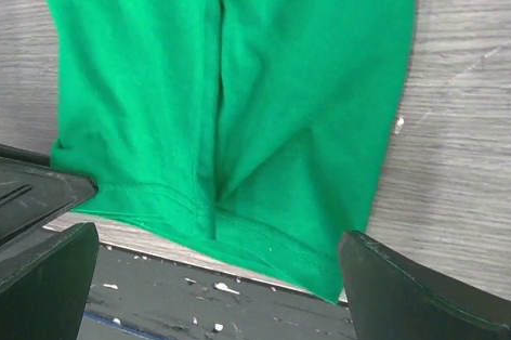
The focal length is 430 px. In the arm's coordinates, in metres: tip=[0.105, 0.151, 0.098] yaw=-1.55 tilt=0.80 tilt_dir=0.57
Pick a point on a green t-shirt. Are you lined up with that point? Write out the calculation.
Green t-shirt: at (233, 93)
Spot straight below the gripper: (291, 195)
Gap right in the image ≈ -0.028 m
Gap up in the image ≈ 0.052 m
Image right, in the arm's axes = (cos(yaw), sin(yaw)) = (cos(-1.55), sin(-1.55)) = (0.021, -1.000)
Image up, in the arm's axes = (-sin(yaw), cos(yaw)) = (1.000, 0.021)
Move = gap right × image right + gap up × image up = -0.028 × (0.021, -1.000) + 0.052 × (1.000, 0.021) = (0.051, 0.029) m
New position = tip + move = (0.105, 0.151) + (0.051, 0.029) = (0.156, 0.180) m
Distance to move = √(0.051² + 0.029²) = 0.059 m
Lined up (within 0.02 m)? 0.059 ≥ 0.02, so no
